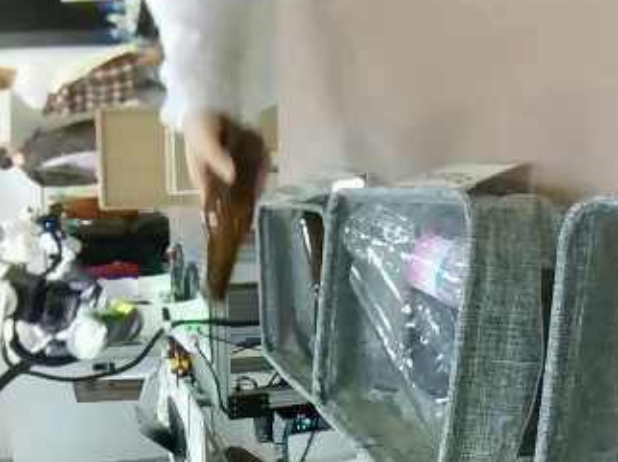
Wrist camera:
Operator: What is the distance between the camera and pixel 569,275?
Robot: 0.349 m
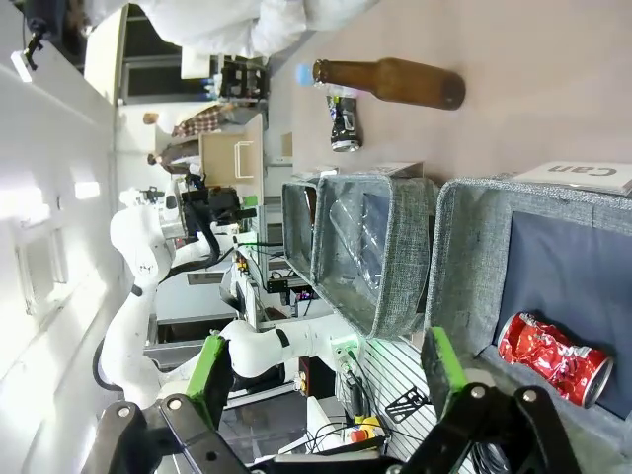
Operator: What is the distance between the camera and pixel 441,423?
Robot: 0.086 m
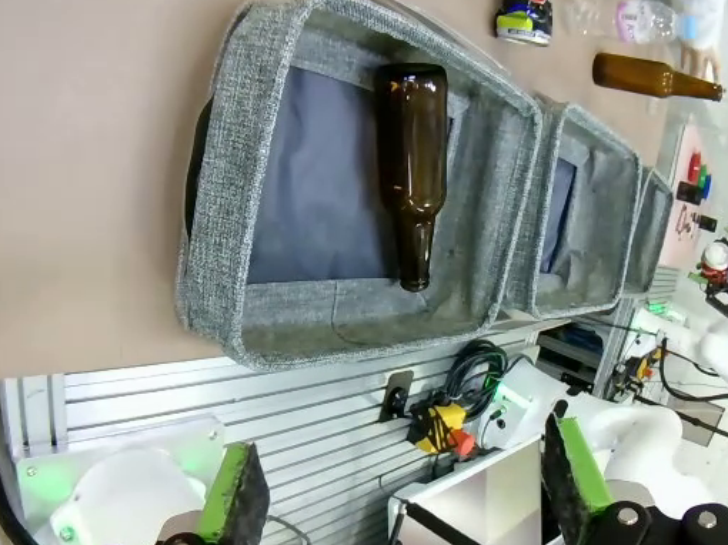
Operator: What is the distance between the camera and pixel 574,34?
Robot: 0.601 m
